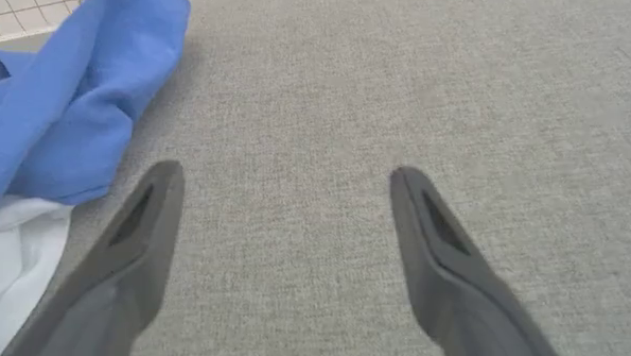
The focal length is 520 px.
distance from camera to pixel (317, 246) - 17.8 cm
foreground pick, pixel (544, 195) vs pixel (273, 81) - pixel (544, 195)
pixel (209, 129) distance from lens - 23.0 cm
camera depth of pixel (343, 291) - 16.5 cm
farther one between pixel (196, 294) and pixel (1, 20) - pixel (1, 20)
